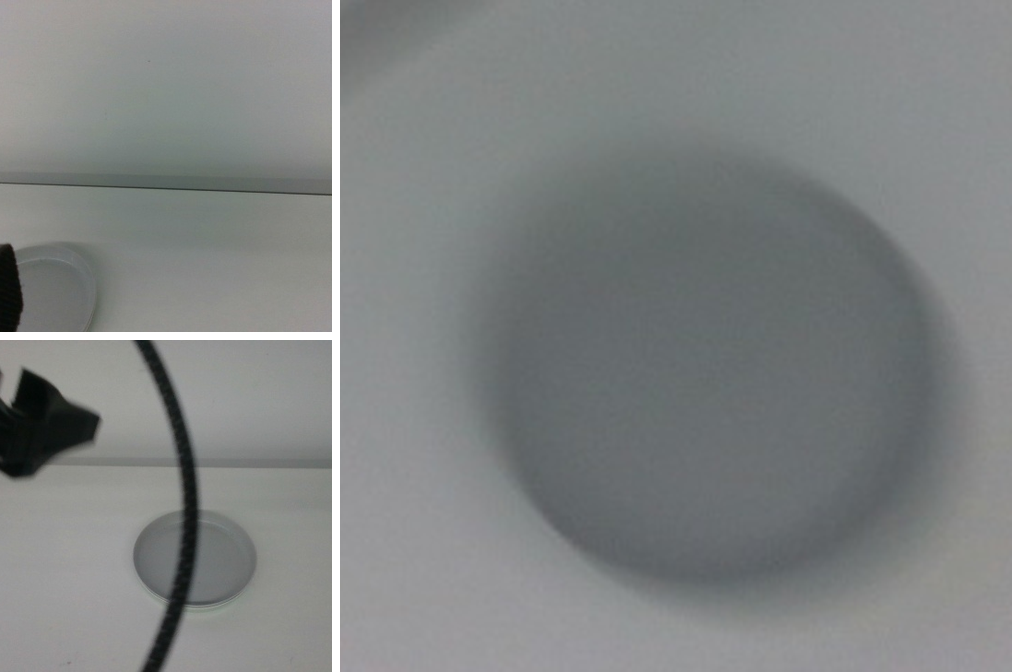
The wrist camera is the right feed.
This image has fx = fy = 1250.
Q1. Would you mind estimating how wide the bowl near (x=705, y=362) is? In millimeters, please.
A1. 192 mm.

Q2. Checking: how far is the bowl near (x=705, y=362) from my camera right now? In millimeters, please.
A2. 536 mm.

